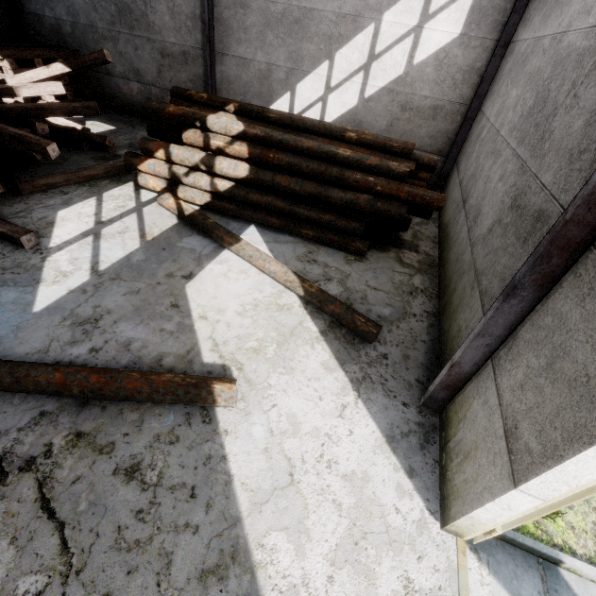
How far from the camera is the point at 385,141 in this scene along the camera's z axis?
5982mm

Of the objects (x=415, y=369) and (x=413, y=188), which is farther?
(x=413, y=188)

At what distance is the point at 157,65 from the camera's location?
33.4 feet

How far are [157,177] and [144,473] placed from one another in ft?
20.3

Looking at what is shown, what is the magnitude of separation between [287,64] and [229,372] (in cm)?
934

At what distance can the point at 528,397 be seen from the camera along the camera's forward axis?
7.55 feet

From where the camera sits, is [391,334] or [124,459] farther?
[391,334]

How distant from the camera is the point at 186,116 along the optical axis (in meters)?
6.31

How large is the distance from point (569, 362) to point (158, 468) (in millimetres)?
3540

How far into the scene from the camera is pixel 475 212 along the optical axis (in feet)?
17.1

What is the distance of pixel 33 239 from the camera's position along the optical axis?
5.13m

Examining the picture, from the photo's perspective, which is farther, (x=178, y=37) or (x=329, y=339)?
(x=178, y=37)

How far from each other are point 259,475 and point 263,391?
36.8 inches

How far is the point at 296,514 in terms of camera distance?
9.30ft

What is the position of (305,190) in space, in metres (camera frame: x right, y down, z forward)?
(0.15, -2.17, 6.07)

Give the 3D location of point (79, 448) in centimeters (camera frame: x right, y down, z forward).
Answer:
(-215, 148, 300)

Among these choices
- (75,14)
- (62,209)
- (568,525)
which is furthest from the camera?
(75,14)

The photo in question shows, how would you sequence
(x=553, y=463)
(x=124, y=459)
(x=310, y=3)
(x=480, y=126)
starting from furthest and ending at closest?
(x=310, y=3) > (x=480, y=126) > (x=124, y=459) > (x=553, y=463)

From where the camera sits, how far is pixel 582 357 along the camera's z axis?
6.33ft

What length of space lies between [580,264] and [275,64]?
9.94 m

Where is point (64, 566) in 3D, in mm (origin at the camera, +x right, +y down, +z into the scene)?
(-1822, 2096, 2379)

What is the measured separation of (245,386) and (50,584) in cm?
216

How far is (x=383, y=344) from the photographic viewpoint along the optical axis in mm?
4591
